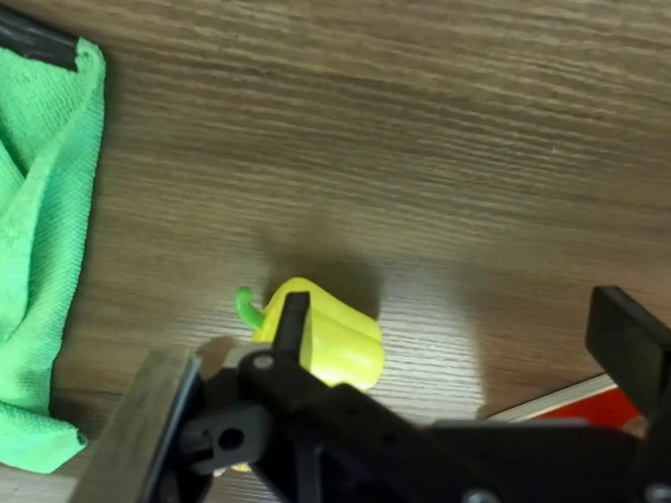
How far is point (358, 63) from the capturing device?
0.21m

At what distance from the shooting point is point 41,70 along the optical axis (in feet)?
0.72

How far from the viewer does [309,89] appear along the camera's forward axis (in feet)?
0.70

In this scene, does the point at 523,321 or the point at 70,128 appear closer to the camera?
the point at 70,128

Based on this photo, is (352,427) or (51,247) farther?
(51,247)

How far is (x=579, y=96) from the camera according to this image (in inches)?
8.04

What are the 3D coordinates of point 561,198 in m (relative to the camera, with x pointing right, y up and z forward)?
(0.102, 0.024, 0.225)

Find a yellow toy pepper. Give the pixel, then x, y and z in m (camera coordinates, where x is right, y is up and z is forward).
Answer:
(344, 341), at (0.004, -0.041, 0.230)

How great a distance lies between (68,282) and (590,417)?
0.884 ft

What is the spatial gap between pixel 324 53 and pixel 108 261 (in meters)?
0.15

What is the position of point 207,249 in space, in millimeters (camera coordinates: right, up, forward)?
(-62, 1, 253)

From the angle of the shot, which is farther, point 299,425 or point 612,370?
point 612,370

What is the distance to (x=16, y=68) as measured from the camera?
8.68 inches

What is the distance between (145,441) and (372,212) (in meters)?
0.16

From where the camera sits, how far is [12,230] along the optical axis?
24.5 centimetres

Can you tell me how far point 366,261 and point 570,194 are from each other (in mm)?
98

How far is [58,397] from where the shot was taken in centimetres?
31.2

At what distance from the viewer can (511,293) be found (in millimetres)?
250
